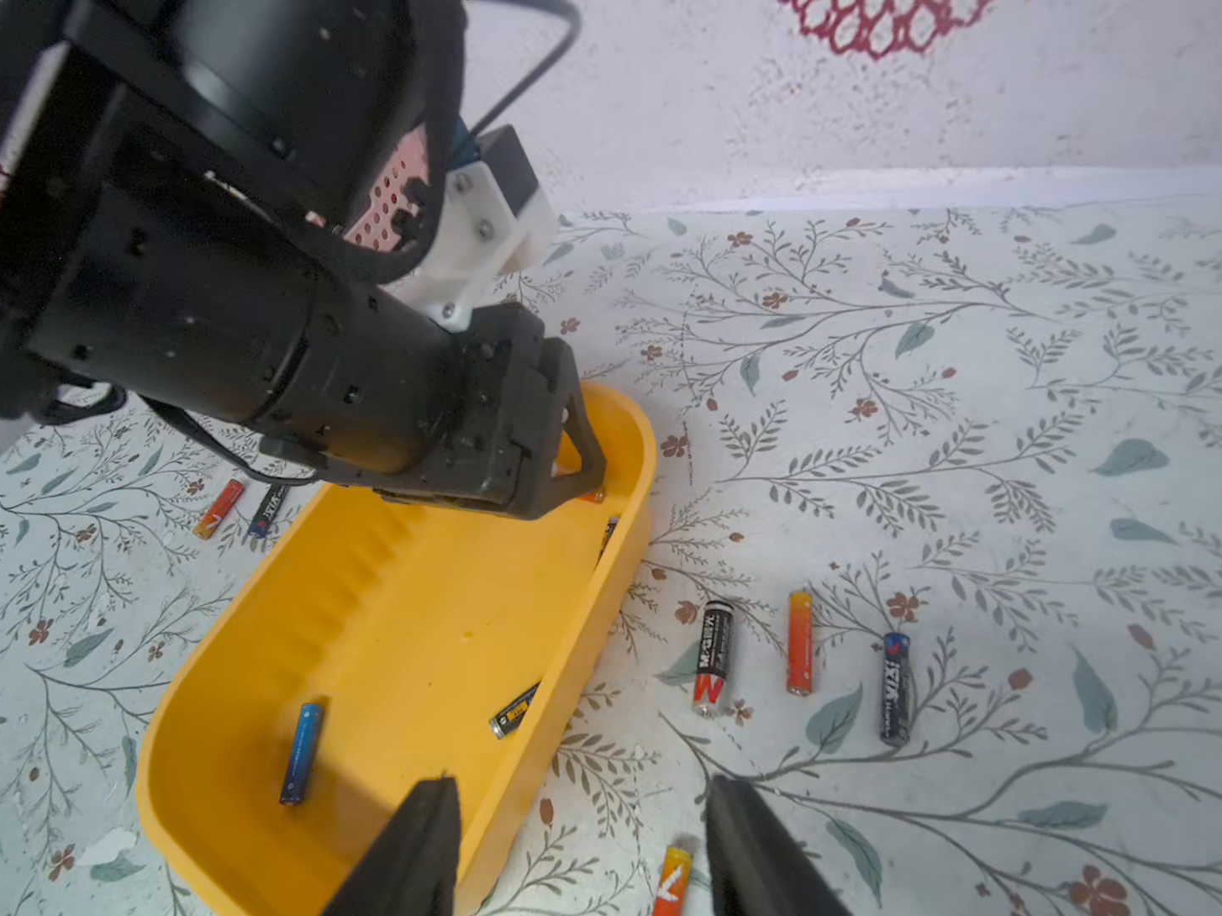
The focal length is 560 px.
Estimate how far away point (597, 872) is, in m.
0.229
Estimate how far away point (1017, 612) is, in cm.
24.4
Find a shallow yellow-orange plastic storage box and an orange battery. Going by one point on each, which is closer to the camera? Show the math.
Shallow yellow-orange plastic storage box: at (405, 614), depth ~ 31.8 cm
Orange battery: at (797, 597), depth ~ 26.3 cm
Comparison: 26.3 < 31.8
Closer: orange battery
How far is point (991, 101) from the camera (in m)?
0.383
